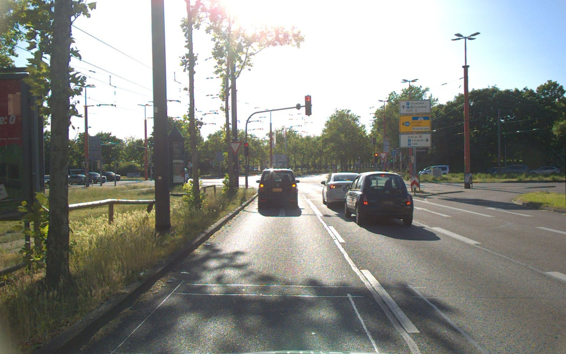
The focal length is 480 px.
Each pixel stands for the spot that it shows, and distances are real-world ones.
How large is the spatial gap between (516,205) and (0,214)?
20.3 meters

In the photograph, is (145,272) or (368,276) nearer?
(145,272)

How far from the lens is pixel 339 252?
918 cm

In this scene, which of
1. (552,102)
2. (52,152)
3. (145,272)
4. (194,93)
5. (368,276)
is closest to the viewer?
(52,152)

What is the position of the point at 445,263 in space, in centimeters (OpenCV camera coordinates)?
(271, 146, 818)

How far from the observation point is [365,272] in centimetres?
731

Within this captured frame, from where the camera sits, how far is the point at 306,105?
28.9m

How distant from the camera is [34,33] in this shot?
529cm

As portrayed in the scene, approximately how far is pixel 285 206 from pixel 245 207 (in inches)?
76.6

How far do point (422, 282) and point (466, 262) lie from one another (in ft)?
6.32

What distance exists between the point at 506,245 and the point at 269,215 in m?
8.49

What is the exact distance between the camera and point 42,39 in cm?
511

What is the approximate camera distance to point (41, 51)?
218 inches

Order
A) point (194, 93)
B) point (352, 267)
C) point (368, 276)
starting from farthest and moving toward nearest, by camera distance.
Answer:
point (194, 93) → point (352, 267) → point (368, 276)

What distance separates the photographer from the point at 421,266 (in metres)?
7.91

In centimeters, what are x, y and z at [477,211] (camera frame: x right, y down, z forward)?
(717, 135, 1797)

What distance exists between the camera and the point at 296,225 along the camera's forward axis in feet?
45.1

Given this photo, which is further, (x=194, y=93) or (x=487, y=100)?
(x=487, y=100)

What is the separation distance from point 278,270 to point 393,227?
6513mm

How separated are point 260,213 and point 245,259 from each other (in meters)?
9.52

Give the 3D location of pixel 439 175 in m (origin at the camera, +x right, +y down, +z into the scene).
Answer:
(19.16, 0.14, 60.13)

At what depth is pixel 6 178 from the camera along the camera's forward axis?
6473 millimetres

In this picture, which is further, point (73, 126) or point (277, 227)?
point (277, 227)
